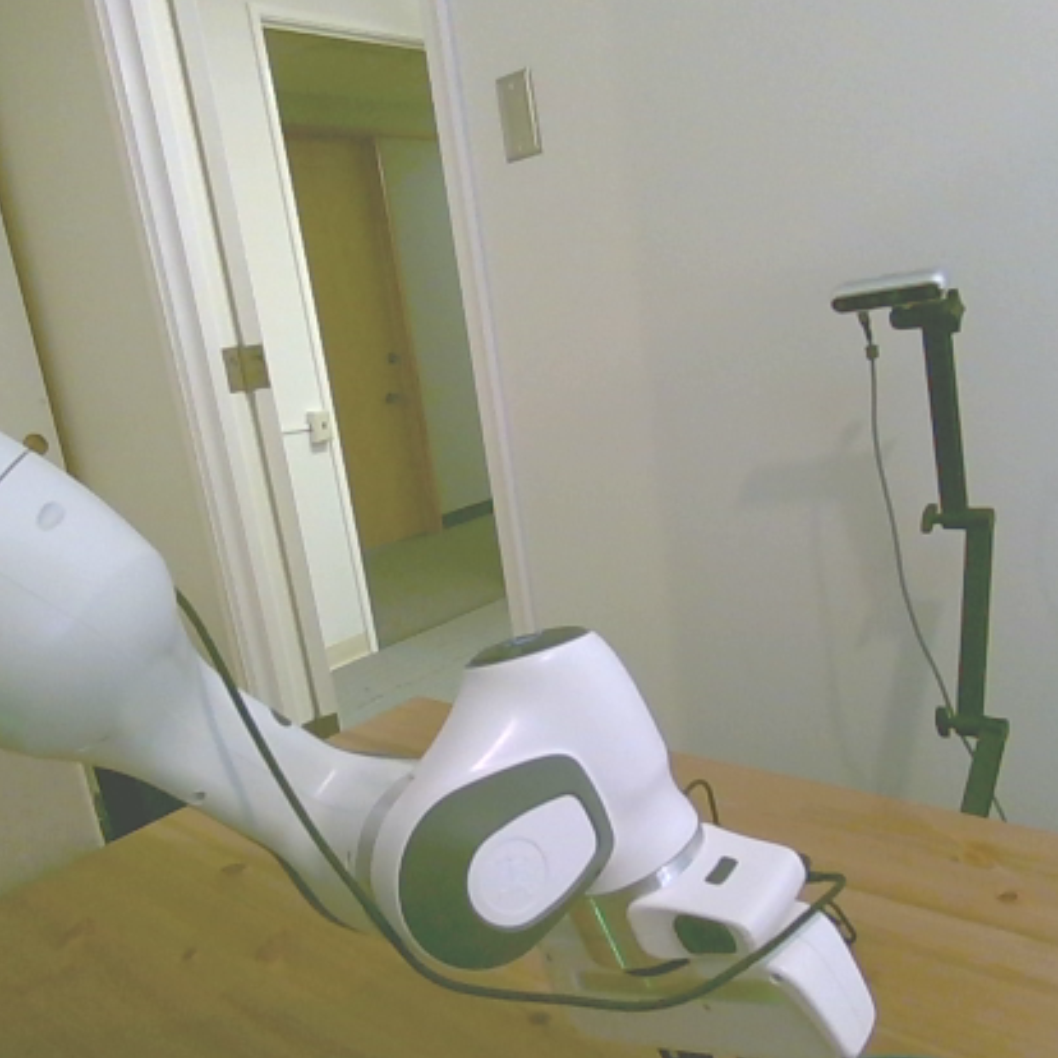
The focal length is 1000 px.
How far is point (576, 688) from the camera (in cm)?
49.9
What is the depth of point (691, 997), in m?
0.54
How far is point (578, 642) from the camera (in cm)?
51.0
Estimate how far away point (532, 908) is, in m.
0.46
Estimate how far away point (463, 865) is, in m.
0.44
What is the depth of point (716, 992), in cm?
53.3
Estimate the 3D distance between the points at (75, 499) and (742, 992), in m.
0.40
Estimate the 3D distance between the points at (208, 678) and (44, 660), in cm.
13.5
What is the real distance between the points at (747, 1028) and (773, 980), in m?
0.04
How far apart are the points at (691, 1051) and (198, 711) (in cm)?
33.7
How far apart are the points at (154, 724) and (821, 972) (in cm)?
33.9
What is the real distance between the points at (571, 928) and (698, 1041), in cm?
9.4
